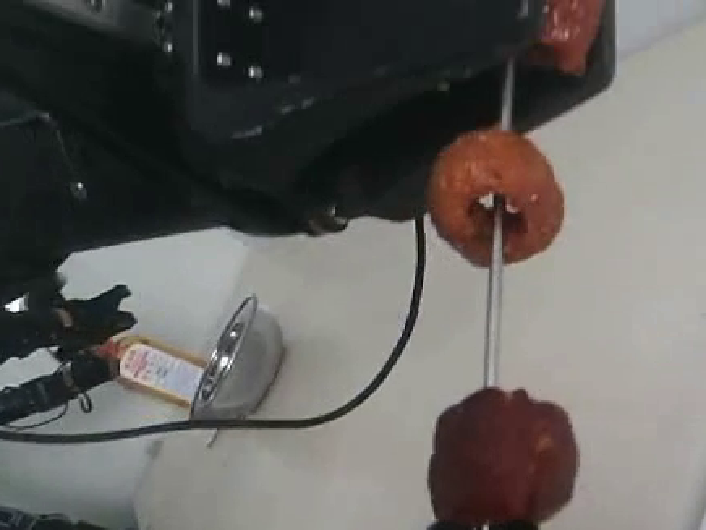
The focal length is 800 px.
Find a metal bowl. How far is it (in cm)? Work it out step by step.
Location: (243, 365)
Edge pixels: (219, 419), (268, 311)
Size in the image = √((268 - 219)² + (419 - 311)²) = 119 px
Real size ≈ 18.9 cm
Distance from the camera = focal length × real size / size in the image = 800 × 18.9 / 119 = 127.1 cm
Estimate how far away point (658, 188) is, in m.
0.517
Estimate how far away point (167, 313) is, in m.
2.091
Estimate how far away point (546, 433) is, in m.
0.112
